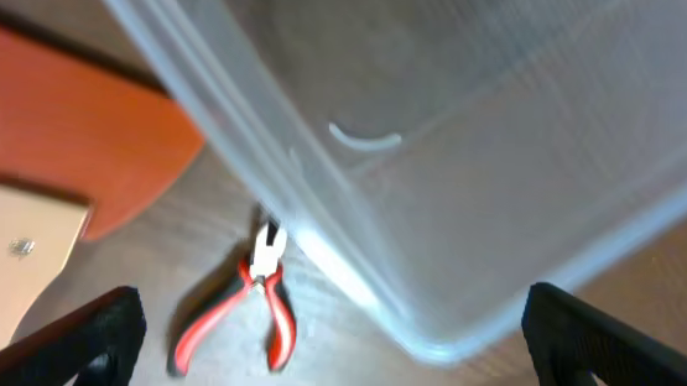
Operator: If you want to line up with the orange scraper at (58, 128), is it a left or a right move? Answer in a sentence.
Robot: To bring the tool in line with the orange scraper at (58, 128), nudge it left.
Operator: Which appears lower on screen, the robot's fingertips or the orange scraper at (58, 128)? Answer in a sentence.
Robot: The robot's fingertips are lower in the picture.
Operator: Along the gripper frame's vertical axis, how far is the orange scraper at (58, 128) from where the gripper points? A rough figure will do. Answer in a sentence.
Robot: According to the wrist camera, the orange scraper at (58, 128) sits relative to the claw's center line at 18 millimetres up.
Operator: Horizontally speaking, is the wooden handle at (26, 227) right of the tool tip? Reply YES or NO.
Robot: NO
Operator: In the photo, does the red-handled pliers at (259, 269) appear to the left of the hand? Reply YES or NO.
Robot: YES
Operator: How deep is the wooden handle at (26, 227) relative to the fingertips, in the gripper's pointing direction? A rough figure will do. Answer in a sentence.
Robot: For the fingertips to be even with the wooden handle at (26, 227), the arm must advance 58 millimetres.
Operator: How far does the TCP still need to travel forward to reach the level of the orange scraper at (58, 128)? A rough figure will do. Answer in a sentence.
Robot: The approach depth from the fingertips to the orange scraper at (58, 128) is about 70 millimetres.
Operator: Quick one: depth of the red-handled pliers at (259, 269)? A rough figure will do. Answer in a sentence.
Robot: From where the picture was taken, the red-handled pliers at (259, 269) are about 208 millimetres away.
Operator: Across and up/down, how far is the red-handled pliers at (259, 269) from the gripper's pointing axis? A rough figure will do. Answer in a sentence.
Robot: The alignment correction needed for the red-handled pliers at (259, 269) in the gripper frame is 39 millimetres left and 68 millimetres down.
